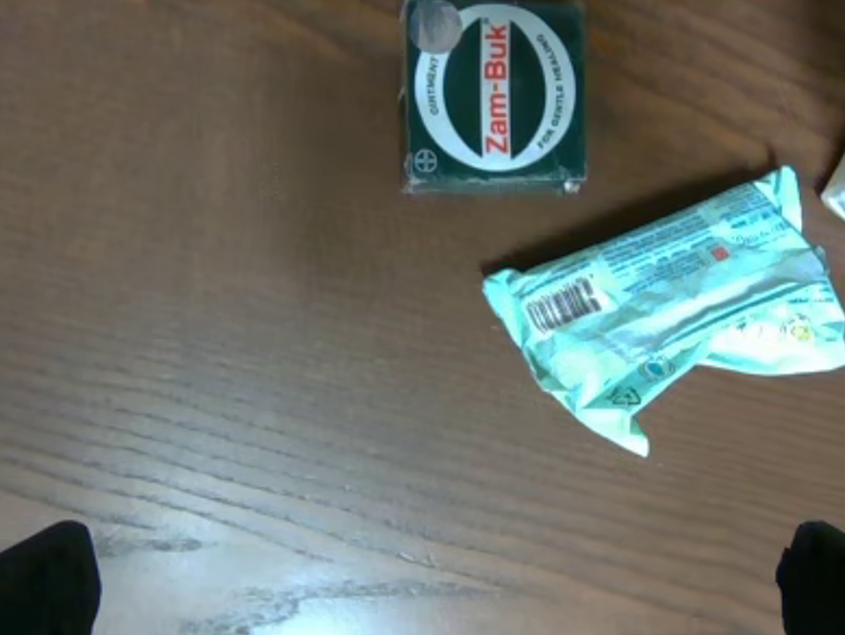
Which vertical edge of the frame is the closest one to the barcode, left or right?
right
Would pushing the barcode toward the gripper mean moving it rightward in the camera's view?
no
